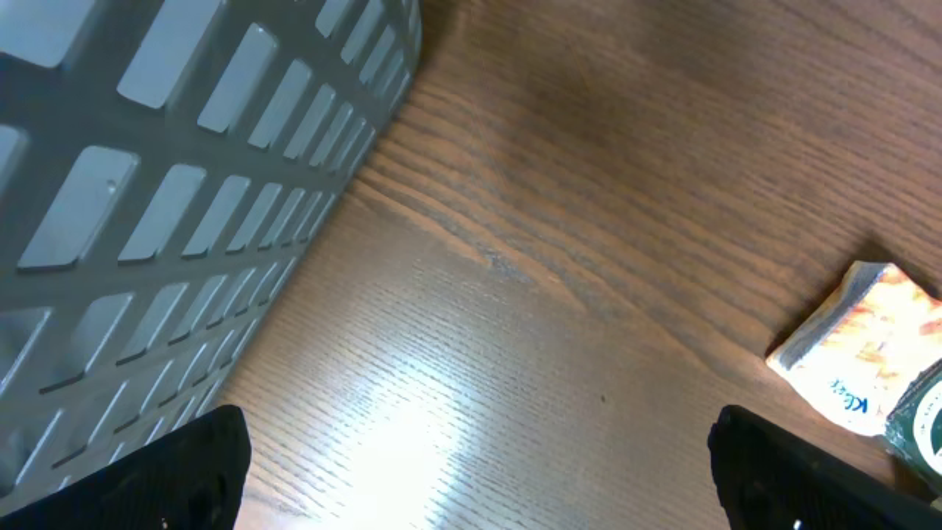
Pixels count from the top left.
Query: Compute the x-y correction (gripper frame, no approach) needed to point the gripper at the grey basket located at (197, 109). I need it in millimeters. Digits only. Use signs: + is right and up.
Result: [-59, 57]
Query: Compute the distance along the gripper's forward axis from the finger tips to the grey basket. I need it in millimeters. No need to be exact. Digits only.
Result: 36
